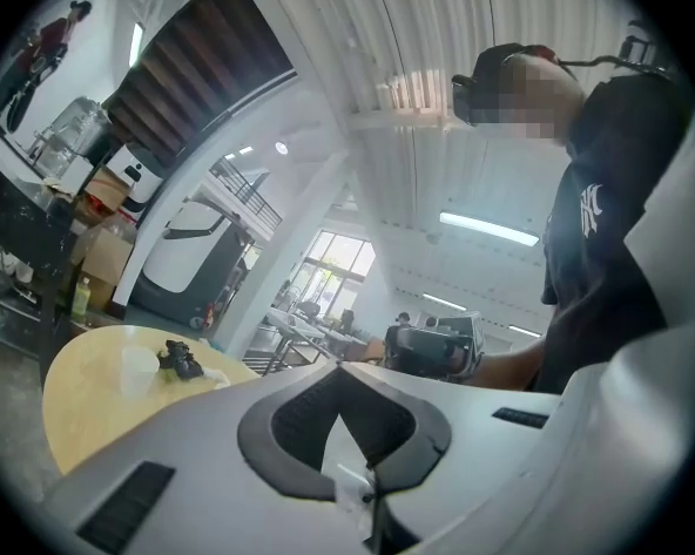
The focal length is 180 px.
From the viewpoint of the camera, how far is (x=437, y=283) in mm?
4434

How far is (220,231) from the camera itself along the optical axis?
126.9 centimetres

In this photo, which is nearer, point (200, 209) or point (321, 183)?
point (200, 209)

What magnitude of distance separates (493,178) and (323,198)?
1813mm

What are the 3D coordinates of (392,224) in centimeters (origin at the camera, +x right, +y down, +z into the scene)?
(81.0, -94.3, 304.9)

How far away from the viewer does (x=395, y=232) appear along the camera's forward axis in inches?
119.26

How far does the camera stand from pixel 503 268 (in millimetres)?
2545

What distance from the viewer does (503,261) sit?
2.414 metres

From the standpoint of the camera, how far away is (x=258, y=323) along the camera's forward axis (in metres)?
1.405

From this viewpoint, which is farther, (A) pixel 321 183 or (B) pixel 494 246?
(B) pixel 494 246

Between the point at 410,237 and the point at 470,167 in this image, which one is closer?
the point at 470,167

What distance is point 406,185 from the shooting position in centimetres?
214.0

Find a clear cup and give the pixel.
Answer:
(141, 371)

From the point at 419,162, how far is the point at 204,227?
2.246 metres

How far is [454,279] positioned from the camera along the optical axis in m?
3.748

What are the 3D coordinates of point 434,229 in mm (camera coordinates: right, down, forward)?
(1407, -770, 2643)

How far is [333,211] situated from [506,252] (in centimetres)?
648.4

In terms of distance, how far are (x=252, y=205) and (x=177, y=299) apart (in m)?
6.389
